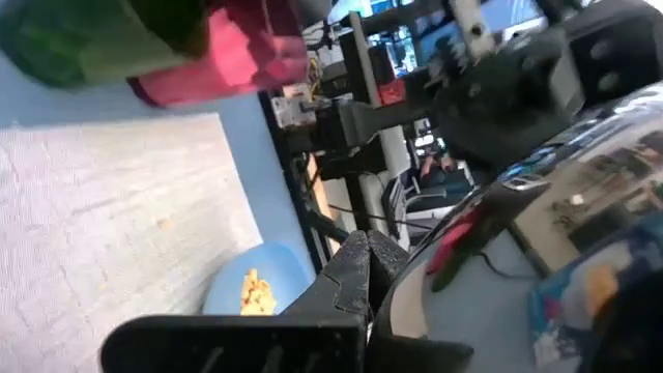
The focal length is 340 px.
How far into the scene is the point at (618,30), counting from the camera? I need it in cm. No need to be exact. It's roughly 16 cm from the lens.
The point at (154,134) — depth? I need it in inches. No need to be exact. Approximately 13 in.
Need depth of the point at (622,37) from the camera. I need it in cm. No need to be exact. 16 cm from the camera.
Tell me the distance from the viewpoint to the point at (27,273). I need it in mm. Roughly 208 mm from the viewpoint.
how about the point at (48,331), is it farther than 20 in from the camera no
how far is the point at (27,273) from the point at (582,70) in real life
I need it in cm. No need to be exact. 34 cm or so.
